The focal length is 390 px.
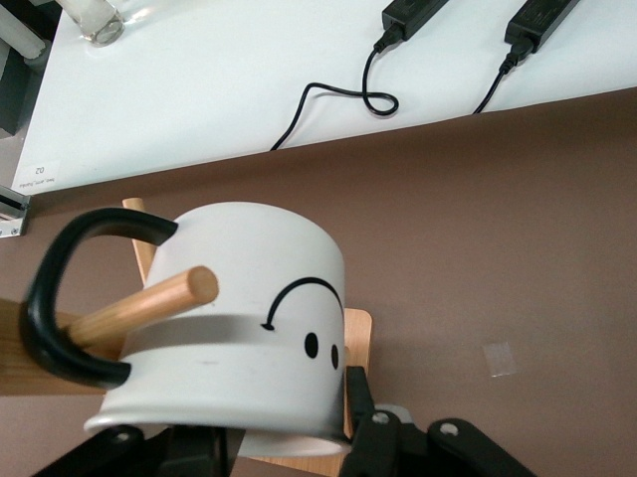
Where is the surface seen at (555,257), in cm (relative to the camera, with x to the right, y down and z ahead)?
(23.8, 1.5, 38.9)

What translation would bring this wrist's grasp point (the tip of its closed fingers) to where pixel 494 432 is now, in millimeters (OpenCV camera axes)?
(169, 112, 186)

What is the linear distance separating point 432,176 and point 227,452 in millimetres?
388

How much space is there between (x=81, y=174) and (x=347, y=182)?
1.409 feet

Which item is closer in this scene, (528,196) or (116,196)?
(528,196)

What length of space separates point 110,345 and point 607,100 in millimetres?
535

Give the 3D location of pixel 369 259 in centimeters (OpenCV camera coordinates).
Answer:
(5.4, 1.9, 43.4)

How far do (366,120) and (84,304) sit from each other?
1.459 feet

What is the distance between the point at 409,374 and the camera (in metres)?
0.38

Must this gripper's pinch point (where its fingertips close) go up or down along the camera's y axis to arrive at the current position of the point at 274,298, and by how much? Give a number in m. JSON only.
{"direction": "up", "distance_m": 0.044}

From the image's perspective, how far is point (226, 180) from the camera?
51.9 cm

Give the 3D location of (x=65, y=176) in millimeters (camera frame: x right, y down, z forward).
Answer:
(-408, -106, 607)

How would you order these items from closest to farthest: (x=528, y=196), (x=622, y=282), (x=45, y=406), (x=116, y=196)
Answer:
(x=622, y=282)
(x=528, y=196)
(x=45, y=406)
(x=116, y=196)

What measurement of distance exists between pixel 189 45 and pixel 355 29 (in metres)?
0.28

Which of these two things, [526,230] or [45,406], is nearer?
[526,230]

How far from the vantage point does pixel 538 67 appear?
0.48 metres

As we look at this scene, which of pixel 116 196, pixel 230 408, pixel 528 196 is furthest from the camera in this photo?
pixel 116 196

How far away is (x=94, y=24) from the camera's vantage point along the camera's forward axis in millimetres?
677

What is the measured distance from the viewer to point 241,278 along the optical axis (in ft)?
0.42

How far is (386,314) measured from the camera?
16.11 inches

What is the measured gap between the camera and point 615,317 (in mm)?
359

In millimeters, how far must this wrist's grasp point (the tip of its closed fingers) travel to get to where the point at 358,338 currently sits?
239

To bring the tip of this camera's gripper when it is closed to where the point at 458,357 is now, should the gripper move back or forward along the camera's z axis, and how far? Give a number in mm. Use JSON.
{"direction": "forward", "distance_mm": 215}

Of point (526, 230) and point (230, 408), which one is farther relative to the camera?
point (526, 230)

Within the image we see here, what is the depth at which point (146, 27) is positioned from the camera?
68.6 cm

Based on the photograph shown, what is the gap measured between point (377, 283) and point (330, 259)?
0.28 meters

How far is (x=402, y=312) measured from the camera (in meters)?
0.41
